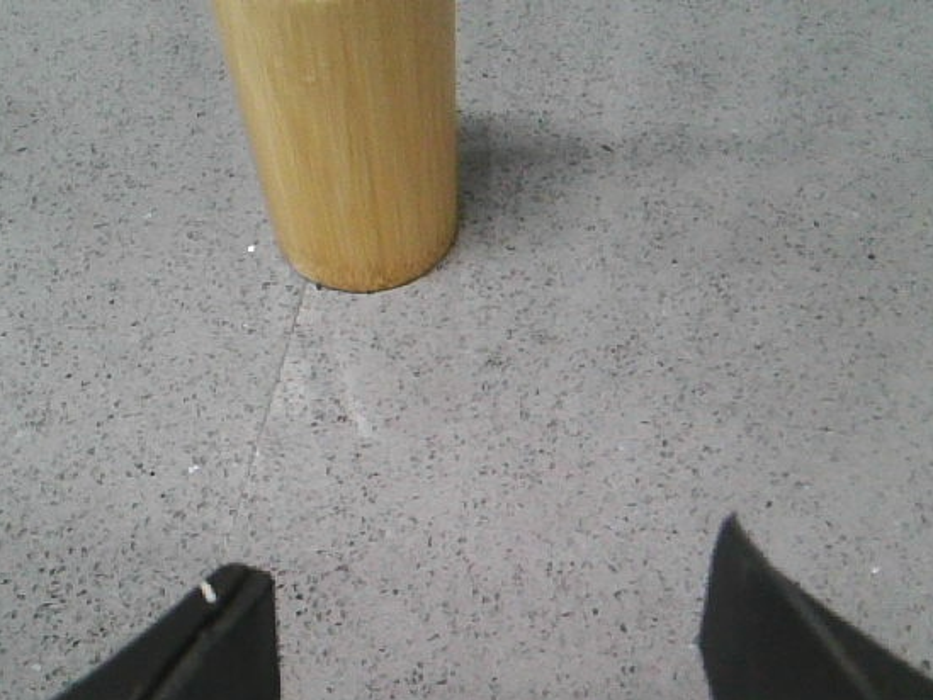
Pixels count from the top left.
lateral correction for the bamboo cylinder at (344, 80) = left
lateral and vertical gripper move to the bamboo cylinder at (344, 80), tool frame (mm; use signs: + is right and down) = -44, -69
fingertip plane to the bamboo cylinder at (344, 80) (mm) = 185
